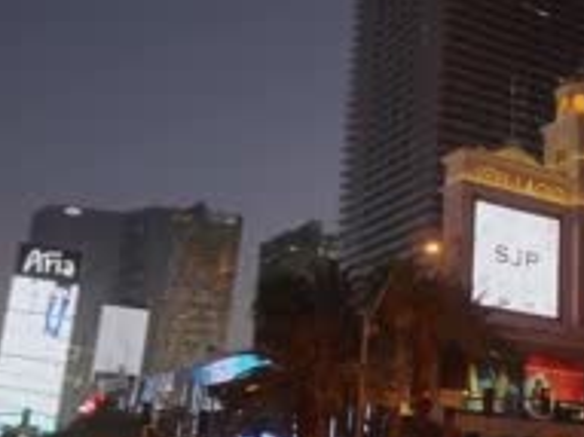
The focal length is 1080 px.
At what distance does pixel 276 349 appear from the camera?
5481cm

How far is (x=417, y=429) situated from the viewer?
60796mm

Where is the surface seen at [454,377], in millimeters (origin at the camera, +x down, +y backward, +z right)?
(8775, -59504, 9062)

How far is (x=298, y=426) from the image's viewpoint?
57.3 metres

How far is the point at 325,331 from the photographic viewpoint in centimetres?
5349

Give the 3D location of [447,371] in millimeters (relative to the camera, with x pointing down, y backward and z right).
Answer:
(8400, -59303, 8692)

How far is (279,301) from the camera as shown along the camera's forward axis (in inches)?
2160

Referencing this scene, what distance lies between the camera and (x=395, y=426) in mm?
57576

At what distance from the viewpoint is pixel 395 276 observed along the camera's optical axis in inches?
2180

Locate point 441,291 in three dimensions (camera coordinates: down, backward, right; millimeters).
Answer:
(3878, -57113, 8051)

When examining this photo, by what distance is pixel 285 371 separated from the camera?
180 ft

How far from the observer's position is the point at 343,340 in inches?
2121
